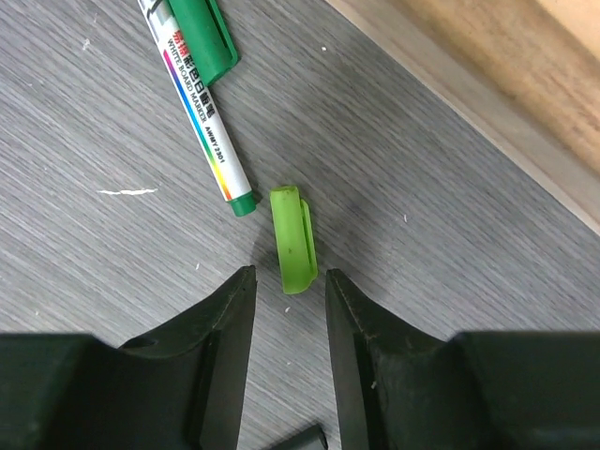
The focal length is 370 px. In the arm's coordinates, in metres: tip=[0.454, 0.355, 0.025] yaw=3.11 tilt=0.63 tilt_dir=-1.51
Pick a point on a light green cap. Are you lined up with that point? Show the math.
Light green cap: at (294, 238)
Going straight down, the gripper lands at: (289, 273)
Error right in the image ~ 0.003 m
Error up in the image ~ 0.015 m
Image right, in the arm's axes = (cos(yaw), sin(yaw)) = (cos(3.11), sin(3.11)) = (-1.000, 0.032)
Image up, in the arm's axes = (-sin(yaw), cos(yaw)) = (-0.032, -1.000)
Move = error right * image right + error up * image up = 0.003 * (-1.000, 0.032) + 0.015 * (-0.032, -1.000) = (-0.003, -0.015) m
Goal = tip + move = (0.454, 0.355) + (-0.003, -0.015) = (0.451, 0.340) m
Length of the move = sqrt((-0.003)**2 + (-0.015)**2) = 0.015 m
Lined up (within 0.02 m)? 0.015 < 0.02, so yes
